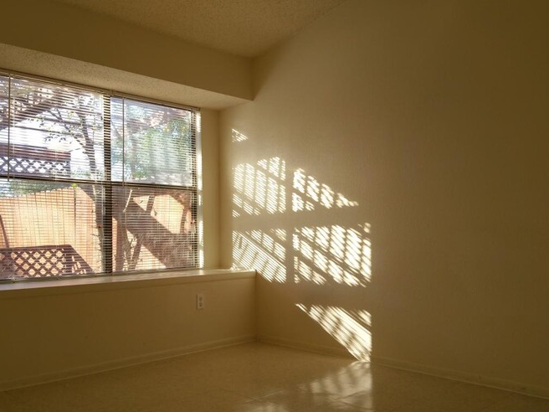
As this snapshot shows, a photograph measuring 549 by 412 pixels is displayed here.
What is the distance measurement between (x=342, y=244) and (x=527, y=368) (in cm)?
155

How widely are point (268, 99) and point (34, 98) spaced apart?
2.06 m

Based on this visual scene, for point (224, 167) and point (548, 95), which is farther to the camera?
point (224, 167)

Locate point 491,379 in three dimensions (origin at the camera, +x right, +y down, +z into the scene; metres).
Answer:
(1.36, 1.09, 3.12)

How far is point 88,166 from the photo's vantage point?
423 cm

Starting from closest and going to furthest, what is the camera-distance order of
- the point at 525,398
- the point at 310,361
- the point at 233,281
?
1. the point at 525,398
2. the point at 310,361
3. the point at 233,281

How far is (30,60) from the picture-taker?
145 inches

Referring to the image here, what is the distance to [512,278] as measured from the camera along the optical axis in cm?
307

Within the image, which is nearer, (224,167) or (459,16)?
(459,16)

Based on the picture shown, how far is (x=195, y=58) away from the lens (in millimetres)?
4500

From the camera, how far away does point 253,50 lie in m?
4.79

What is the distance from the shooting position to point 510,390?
3.04 m

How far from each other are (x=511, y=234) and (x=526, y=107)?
77 cm

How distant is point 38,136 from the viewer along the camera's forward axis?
3938mm

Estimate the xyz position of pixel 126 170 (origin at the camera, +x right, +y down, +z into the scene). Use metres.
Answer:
(-1.36, -0.33, 4.50)

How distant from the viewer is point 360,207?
3.88 metres

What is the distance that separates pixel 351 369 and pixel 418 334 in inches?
21.4

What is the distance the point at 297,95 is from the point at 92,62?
69.4 inches

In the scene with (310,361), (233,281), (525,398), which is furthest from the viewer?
(233,281)

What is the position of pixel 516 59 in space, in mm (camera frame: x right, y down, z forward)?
(1487, -902, 3098)

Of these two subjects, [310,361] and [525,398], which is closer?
[525,398]

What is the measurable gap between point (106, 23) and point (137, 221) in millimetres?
1732

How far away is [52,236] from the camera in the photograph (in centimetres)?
400
